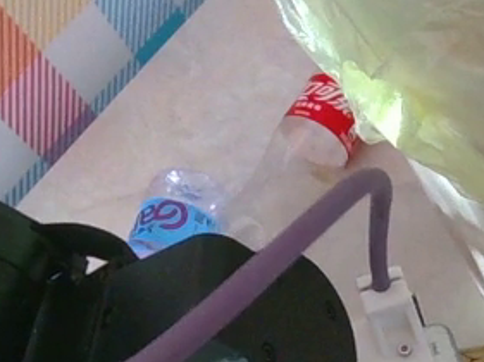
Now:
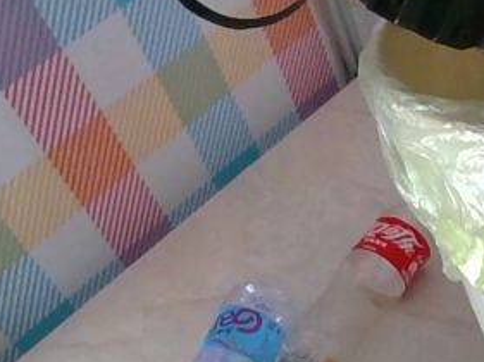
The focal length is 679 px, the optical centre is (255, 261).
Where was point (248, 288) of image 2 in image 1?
[171, 176]
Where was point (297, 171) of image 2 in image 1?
[224, 35]
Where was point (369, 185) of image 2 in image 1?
hidden
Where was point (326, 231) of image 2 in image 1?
[259, 100]
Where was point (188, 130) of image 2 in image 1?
[97, 1]
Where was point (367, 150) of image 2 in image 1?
hidden
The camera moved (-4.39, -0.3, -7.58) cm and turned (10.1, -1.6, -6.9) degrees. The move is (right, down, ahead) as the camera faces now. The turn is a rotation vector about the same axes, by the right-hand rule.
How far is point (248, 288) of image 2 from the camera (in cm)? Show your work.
In image 1: (171, 176)
Lens distortion: small
Corrected for the turn = (171, 176) rotated by (-10.1, 1.6, 6.9) degrees = (194, 288)
Disparity in x = 194 − 248 = -54 px
Pixels from centre = 194 − 255 = -61 px
Depth = (focal length × move right − pixels from centre × move ahead) ÷ disparity = (679 × (-4.39) − (-61) × (-7.58)) ÷ (-54) = (-2980.81 − 462.38) ÷ (-54) = -3443.19 ÷ (-54) = 63.8 cm
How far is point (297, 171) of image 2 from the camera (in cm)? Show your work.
In image 1: (224, 35)
Lens distortion: small
Corrected for the turn = (224, 35) rotated by (-10.1, 1.6, 6.9) degrees = (263, 161)
Disparity in x = 263 − 297 = -34 px
Pixels from centre = 263 − 255 = 8 px
Depth = (focal length × move right − pixels from centre × move ahead) ÷ disparity = (679 × (-4.39) − 8 × (-7.58)) ÷ (-34) = (-2980.81 − (-60.64)) ÷ (-34) = -2920.17 ÷ (-34) = 85.9 cm
